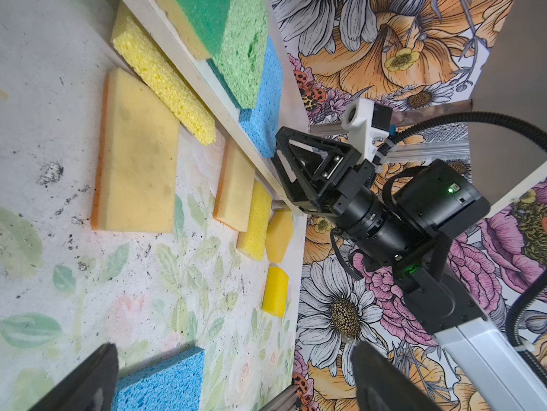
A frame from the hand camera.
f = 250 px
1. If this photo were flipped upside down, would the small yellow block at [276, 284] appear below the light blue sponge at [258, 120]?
no
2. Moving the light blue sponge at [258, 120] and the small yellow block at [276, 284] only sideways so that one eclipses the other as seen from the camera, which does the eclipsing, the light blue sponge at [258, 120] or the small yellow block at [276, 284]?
the light blue sponge
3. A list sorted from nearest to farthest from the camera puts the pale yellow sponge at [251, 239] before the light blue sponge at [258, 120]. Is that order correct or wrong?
wrong
